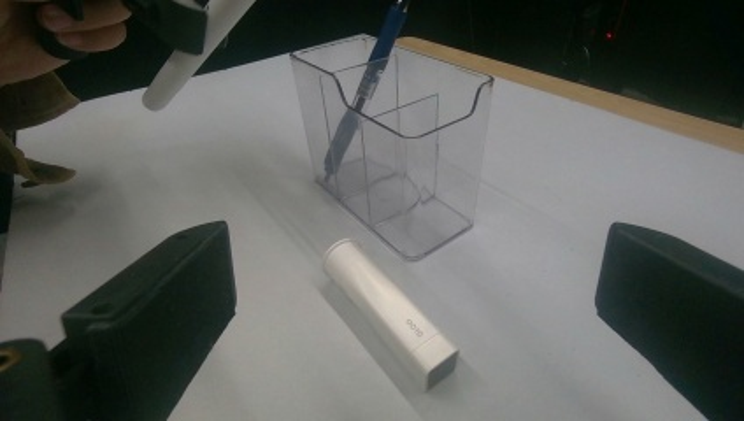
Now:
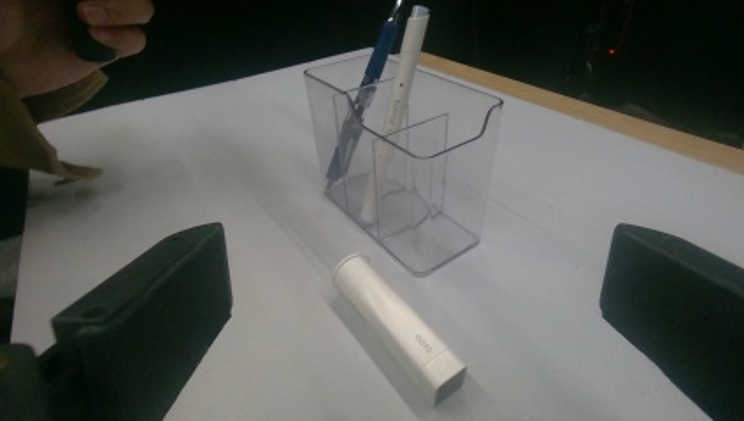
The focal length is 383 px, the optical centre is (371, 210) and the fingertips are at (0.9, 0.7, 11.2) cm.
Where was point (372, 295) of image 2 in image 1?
[363, 281]
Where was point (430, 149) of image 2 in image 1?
[420, 130]
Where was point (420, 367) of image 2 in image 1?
[411, 352]
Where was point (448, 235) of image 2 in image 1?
[440, 220]
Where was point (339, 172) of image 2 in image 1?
[328, 158]
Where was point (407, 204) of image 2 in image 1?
[399, 188]
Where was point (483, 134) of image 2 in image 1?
[473, 113]
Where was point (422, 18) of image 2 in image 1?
out of view
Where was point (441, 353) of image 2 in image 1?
[432, 337]
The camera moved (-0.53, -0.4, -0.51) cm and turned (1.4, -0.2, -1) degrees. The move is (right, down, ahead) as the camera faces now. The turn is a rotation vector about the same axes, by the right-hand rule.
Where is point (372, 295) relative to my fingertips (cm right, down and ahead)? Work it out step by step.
Same point in image 1: (363, 281)
Lens distortion: small
Corrected for the turn = (363, 281) rotated by (-1.4, 0.2, 1) degrees = (363, 291)
Parallax in x = 363 - 372 = -9 px, too small to triangulate
Depth by eye ≈ 20.2 cm
Right of the camera = (x - centre x) * depth / focal length = (372 - 371) * 20.2 / 383 = 0.1 cm
Down from the camera = (y - centre y) * depth / focal length = (295 - 210) * 20.2 / 383 = 4.5 cm
Offset = (right, down, depth) - fingertips = (0.1, 4.5, 20.2) - (0.9, 0.7, 11.2) = (-0.8, 3.8, 9.0) cm
Would the fingertips close on that exact spot? no
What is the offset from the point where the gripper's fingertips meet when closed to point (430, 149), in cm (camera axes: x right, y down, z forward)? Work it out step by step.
Same point in image 1: (420, 130)
Lens distortion: small
Corrected for the turn = (420, 130) rotated by (-1.4, 0.2, 1) degrees = (422, 141)
Parallax in x = 422 - 430 = -8 px, too small to triangulate
Depth by eye ≈ 25.0 cm
Right of the camera = (x - centre x) * depth / focal length = (430 - 371) * 25.0 / 383 = 3.9 cm
Down from the camera = (y - centre y) * depth / focal length = (149 - 210) * 25.0 / 383 = -4.0 cm
Offset = (right, down, depth) - fingertips = (3.9, -4.0, 25.0) - (0.9, 0.7, 11.2) = (3.0, -4.7, 13.8) cm
Would the fingertips close on that exact spot? no
